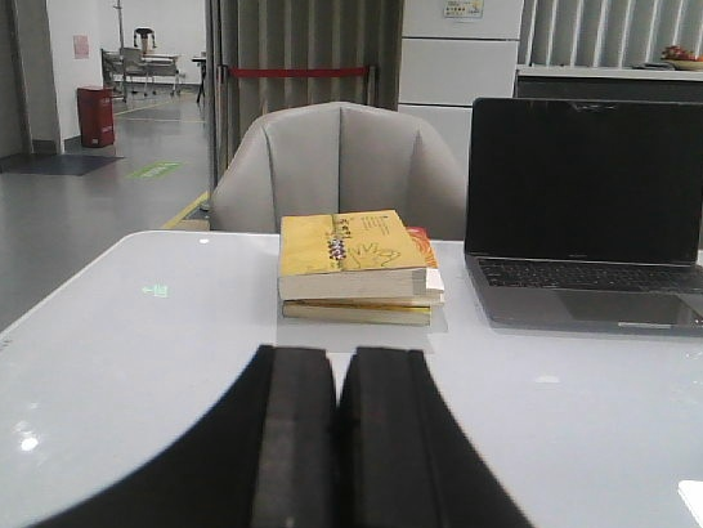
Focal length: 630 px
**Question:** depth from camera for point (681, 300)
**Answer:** 713 millimeters.

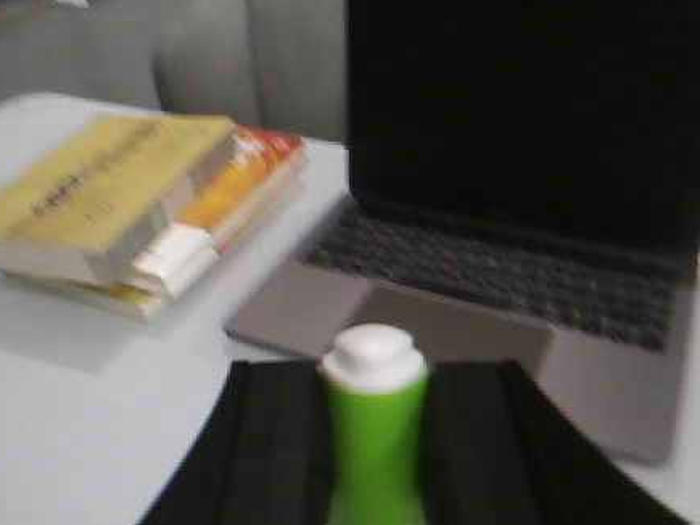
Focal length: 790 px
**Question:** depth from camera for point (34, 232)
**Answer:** 583 millimeters.

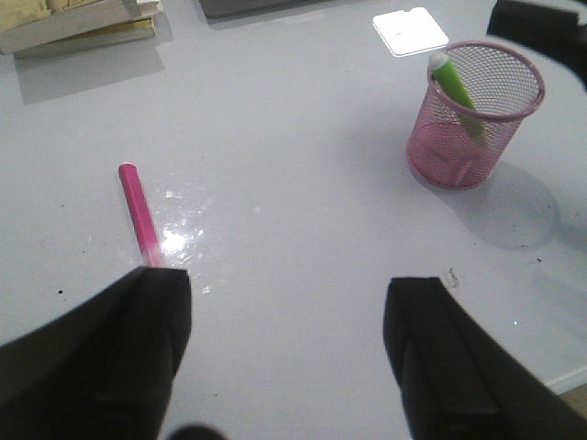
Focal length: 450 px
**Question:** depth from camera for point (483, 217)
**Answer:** 398 millimeters.

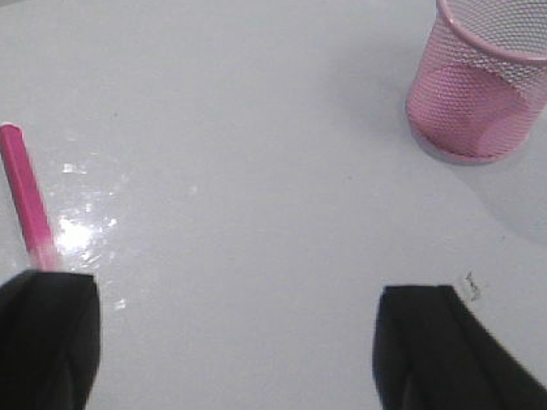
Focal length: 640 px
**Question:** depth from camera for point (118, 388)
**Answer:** 337 millimeters.

